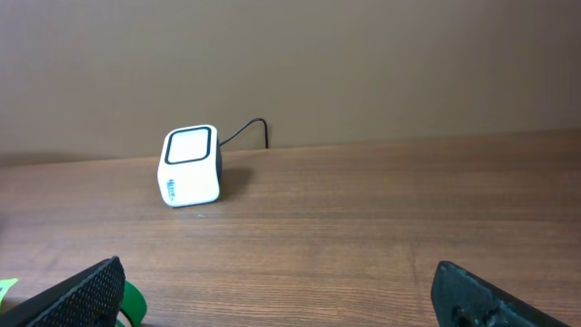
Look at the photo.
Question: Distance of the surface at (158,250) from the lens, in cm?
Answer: 40.2 centimetres.

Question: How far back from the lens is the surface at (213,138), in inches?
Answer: 20.1 inches.

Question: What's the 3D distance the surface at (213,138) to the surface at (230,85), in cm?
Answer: 13.1 centimetres.

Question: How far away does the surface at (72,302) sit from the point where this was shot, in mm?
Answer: 71 millimetres.

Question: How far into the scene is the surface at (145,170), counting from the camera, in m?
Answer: 0.624 metres.

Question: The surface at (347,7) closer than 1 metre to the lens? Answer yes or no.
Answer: Yes.

